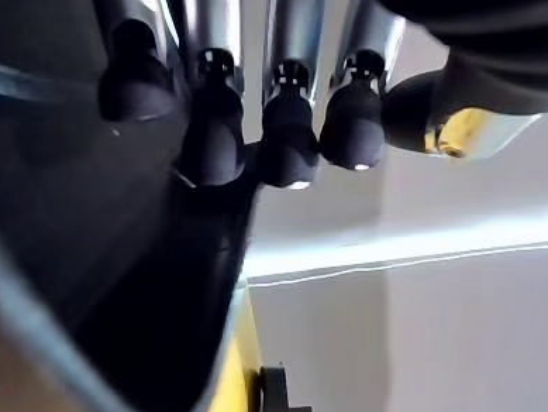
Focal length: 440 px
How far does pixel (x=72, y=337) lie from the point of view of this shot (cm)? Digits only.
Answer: 8.3
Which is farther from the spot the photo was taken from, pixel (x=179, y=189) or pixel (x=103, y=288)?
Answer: pixel (x=179, y=189)
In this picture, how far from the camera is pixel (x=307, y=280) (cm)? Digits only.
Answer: 83.8
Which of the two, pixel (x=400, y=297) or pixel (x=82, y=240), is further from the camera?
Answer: pixel (x=400, y=297)
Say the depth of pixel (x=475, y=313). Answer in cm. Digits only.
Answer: 86.3
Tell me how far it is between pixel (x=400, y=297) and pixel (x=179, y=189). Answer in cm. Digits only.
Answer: 73.1
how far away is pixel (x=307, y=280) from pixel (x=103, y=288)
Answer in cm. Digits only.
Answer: 71.3
